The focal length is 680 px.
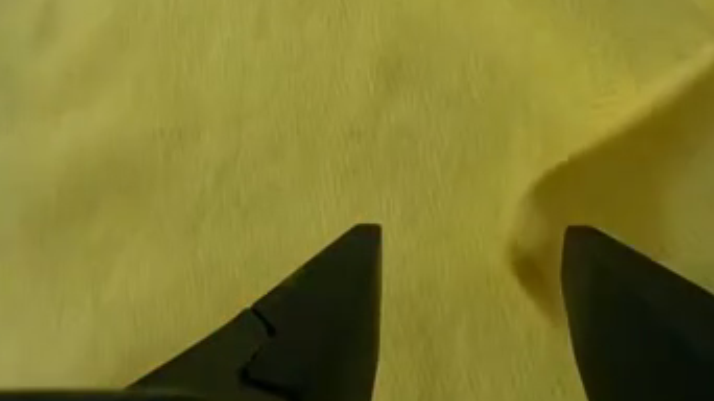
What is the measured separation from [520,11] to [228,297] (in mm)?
83

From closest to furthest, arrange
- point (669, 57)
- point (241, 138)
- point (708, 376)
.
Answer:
1. point (708, 376)
2. point (669, 57)
3. point (241, 138)

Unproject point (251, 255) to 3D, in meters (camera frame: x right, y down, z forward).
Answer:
(-0.021, 0.011, 0.140)

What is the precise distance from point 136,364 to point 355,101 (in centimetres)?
6.9

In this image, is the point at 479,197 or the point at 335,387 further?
the point at 479,197

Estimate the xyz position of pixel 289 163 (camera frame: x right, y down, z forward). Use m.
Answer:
(-0.014, -0.008, 0.142)

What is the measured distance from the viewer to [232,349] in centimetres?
6.6

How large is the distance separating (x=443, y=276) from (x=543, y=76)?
0.044m

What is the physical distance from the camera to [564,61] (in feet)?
0.426

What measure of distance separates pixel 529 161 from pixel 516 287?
0.024 meters

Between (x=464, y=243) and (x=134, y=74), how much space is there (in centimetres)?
8.2

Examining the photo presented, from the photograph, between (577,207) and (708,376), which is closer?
(708,376)

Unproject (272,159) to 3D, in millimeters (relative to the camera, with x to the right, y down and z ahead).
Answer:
(-17, -9, 143)

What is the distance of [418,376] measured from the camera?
0.418 ft

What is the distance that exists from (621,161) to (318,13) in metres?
0.070

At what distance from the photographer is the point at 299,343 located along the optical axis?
68 mm

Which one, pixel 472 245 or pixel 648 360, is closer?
pixel 648 360

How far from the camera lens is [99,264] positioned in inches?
5.82

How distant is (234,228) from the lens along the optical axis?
5.59 inches

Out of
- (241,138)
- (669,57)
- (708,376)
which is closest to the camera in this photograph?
(708,376)

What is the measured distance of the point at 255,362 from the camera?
64 mm

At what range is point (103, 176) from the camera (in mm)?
151

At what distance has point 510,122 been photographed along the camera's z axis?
0.431ft
